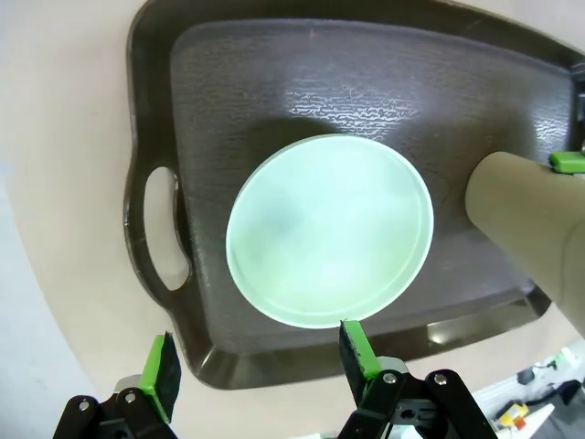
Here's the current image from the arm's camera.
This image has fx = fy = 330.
### How far off is the spot at pixel (x=313, y=126) from whoever took this picture? Roughly is fine. Reply in plain English.
20 centimetres.

### Can you tell how much farther the camera is from the spot at pixel (x=412, y=227) than from the spot at pixel (x=175, y=379)? Roughly is fine. Reply in plain English.
Estimated 6 centimetres.

### Quick one: depth of the spot at pixel (x=240, y=208)? Roughly is fine. Reply in plain English.
16 centimetres from the camera.

### Depth estimate for the spot at pixel (x=440, y=249), please. Roughly is fine. Reply in plain English.
I'd say 25 centimetres.

### camera to the spot at pixel (x=370, y=132) distance pls
Roughly is fine. Reply in plain English.
Maybe 20 centimetres.

